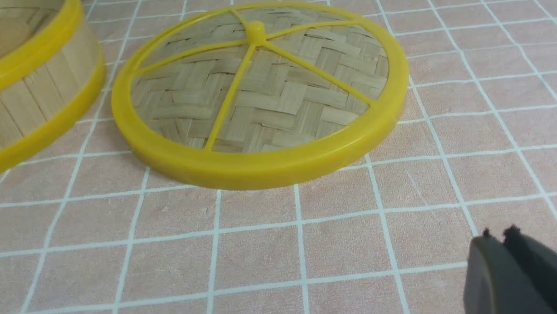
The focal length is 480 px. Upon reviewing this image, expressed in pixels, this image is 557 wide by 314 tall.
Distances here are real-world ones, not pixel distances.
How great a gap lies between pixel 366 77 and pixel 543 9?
210 mm

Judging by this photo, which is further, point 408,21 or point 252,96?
point 408,21

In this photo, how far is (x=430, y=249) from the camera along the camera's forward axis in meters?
0.260

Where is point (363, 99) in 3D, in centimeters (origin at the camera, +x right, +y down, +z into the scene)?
(5.9, -4.0, 33.0)

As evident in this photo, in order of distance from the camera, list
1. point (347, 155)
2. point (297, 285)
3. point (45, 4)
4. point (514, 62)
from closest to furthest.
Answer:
point (297, 285), point (347, 155), point (514, 62), point (45, 4)

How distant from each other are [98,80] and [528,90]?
337 mm

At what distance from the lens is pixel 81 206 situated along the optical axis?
1.038 feet

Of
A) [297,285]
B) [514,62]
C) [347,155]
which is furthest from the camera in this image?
[514,62]

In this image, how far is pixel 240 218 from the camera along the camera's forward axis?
0.293 m

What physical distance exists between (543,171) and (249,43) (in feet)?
0.731

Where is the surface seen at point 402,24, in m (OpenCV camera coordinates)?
(0.115, -0.123, 0.438)

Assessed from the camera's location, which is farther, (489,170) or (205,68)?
(205,68)

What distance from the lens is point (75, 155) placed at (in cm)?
35.2

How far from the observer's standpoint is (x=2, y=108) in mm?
328

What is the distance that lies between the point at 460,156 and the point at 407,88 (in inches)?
3.20

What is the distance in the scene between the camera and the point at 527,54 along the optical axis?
380 millimetres

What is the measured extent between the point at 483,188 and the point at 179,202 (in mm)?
189

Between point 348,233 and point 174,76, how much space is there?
18.2 centimetres

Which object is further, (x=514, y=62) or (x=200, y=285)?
(x=514, y=62)

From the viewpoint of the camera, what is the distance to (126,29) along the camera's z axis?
48.1 centimetres

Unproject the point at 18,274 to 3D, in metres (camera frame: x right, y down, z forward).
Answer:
(-0.148, 0.067, 0.284)

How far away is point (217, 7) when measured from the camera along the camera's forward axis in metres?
0.498

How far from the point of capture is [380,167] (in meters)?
0.310
